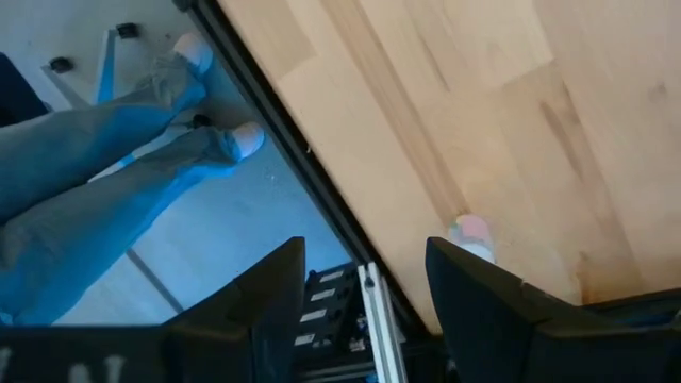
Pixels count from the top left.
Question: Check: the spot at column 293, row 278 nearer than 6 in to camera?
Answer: Yes

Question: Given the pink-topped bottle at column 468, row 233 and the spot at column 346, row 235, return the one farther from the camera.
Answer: spot at column 346, row 235

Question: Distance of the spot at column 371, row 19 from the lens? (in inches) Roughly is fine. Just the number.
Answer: 10

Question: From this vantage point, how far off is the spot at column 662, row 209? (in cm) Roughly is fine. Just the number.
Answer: 24

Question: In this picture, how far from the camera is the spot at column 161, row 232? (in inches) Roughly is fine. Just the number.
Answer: 68

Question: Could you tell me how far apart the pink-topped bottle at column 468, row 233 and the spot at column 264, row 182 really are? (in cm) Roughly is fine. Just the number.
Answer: 118

